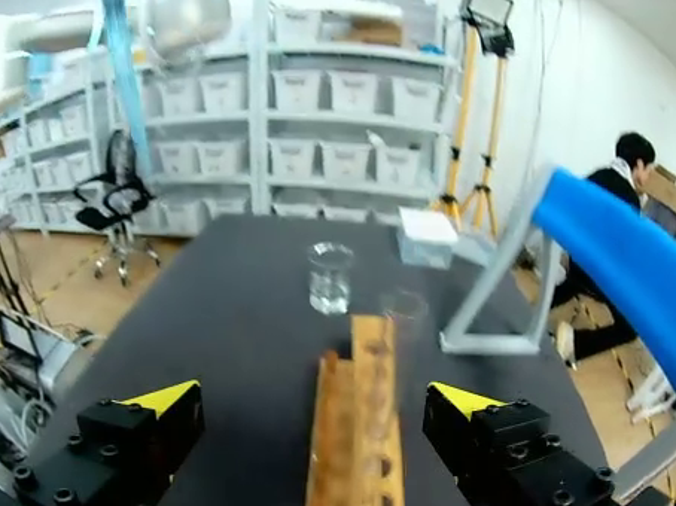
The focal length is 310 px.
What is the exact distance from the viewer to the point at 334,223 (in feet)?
2.47

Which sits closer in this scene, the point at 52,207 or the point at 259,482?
the point at 259,482

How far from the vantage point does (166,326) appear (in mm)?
397

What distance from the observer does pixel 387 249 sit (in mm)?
656

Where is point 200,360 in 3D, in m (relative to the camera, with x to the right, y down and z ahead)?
(-0.173, 0.135, 0.352)

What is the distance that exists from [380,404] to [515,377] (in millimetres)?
288

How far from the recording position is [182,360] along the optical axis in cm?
34.7

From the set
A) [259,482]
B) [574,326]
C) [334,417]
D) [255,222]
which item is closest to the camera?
[259,482]

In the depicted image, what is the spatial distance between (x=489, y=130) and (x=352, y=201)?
1209 millimetres

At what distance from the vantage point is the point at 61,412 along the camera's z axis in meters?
0.23

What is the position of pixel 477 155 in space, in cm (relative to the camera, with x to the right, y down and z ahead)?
(106.8, -75.6, 216.5)

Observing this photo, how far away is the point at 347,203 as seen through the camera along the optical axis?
2209 mm

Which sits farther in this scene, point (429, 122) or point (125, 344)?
point (429, 122)

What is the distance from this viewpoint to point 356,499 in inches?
6.20

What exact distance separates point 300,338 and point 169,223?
205.8 centimetres

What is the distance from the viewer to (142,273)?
5.942 feet

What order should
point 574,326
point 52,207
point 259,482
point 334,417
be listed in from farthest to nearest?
point 52,207, point 574,326, point 334,417, point 259,482

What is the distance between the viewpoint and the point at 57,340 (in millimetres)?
793

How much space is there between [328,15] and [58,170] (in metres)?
2.54

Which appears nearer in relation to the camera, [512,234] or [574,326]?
[512,234]

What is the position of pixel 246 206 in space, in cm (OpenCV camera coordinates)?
(-61.6, -32.4, 205.7)

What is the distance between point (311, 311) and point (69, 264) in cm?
250.5

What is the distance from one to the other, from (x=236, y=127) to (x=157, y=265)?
1132mm
